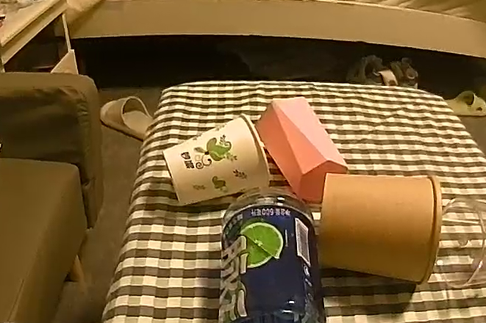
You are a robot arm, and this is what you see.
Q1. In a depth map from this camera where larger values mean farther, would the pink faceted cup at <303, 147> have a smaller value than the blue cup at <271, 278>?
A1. No.

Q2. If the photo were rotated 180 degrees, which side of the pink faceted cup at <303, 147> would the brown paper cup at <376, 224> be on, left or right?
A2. Left.

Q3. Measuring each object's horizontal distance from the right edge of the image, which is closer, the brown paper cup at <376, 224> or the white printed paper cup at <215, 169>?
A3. The brown paper cup.

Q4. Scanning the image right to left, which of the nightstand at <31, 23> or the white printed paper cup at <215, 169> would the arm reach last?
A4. The nightstand.

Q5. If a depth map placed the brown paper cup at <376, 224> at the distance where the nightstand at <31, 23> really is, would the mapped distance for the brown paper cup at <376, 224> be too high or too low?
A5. Too high.

